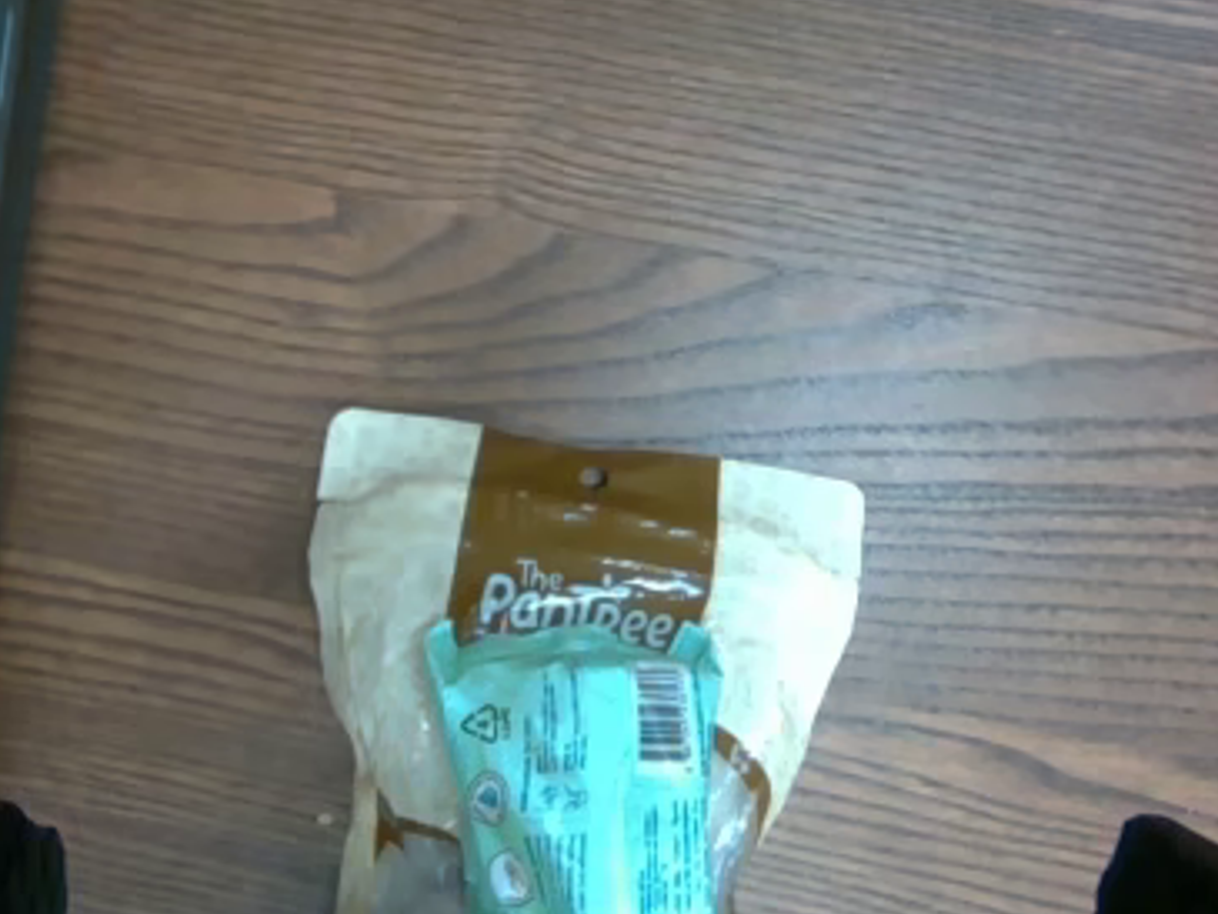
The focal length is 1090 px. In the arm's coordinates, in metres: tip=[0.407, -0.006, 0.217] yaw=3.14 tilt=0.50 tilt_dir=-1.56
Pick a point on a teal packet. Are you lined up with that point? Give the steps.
Teal packet: pixel (575, 708)
Spot straight below the gripper: (568, 644)
Error right in the image ≈ 0.002 m
Error up in the image ≈ -0.015 m
Image right, in the arm's axes = (cos(yaw), sin(yaw)) = (cos(3.14), sin(3.14)) = (-1.000, 0.002)
Image up, in the arm's axes = (-sin(yaw), cos(yaw)) = (-0.002, -1.000)
Move = error right × image right + error up × image up = 0.002 × (-1.000, 0.002) + (-0.015) × (-0.002, -1.000) = (-0.002, 0.015) m
New position = tip + move = (0.407, -0.006) + (-0.002, 0.015) = (0.405, 0.009) m
Distance to move = √((-0.002)² + 0.015²) = 0.015 m
Lined up (within 0.02 m)? 0.015 < 0.02, so yes
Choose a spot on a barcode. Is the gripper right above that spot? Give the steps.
Barcode: pixel (665, 678)
Spot straight below the gripper: (568, 644)
Error right in the image ≈ 0.025 m
Error up in the image ≈ -0.009 m
Image right, in the arm's axes = (cos(yaw), sin(yaw)) = (cos(3.14), sin(3.14)) = (-1.000, 0.002)
Image up, in the arm's axes = (-sin(yaw), cos(yaw)) = (-0.002, -1.000)
Move = error right × image right + error up × image up = 0.025 × (-1.000, 0.002) + (-0.009) × (-0.002, -1.000) = (-0.025, 0.009) m
New position = tip + move = (0.407, -0.006) + (-0.025, 0.009) = (0.382, 0.003) m
Distance to move = √((-0.025)² + 0.009²) = 0.027 m
Lined up (within 0.02 m)? 0.027 ≥ 0.02, so no
